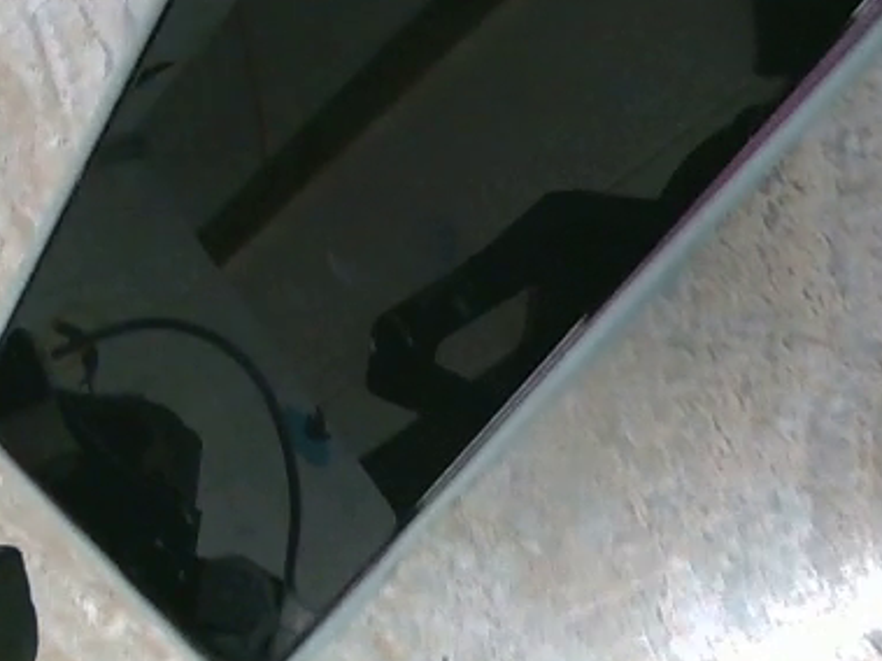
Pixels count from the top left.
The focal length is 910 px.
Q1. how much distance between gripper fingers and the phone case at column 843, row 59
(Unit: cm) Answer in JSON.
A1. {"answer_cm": 6.8}

